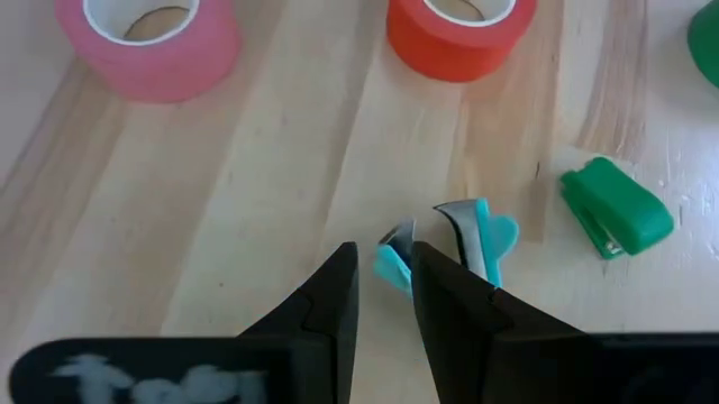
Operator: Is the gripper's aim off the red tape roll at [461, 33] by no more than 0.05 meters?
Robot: no
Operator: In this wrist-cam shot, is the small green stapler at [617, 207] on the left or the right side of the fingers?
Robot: right
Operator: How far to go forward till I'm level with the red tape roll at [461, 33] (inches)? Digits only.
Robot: 2.3
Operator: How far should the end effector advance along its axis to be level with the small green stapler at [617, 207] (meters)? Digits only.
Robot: 0.029
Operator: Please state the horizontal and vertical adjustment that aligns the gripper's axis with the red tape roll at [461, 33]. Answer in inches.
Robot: 1.1 right / 2.6 up
